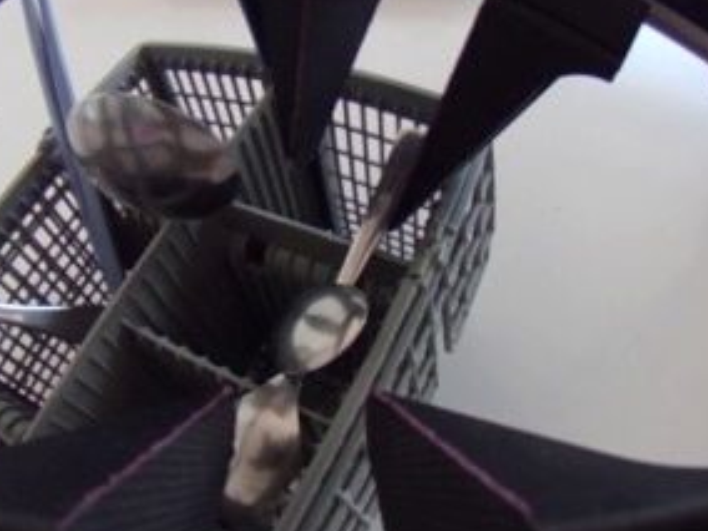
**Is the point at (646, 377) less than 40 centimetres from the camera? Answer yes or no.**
yes

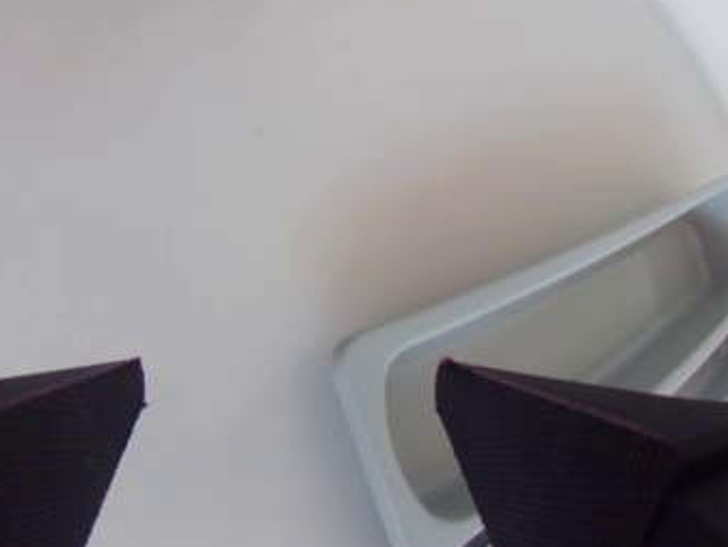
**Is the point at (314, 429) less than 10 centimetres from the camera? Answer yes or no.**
no

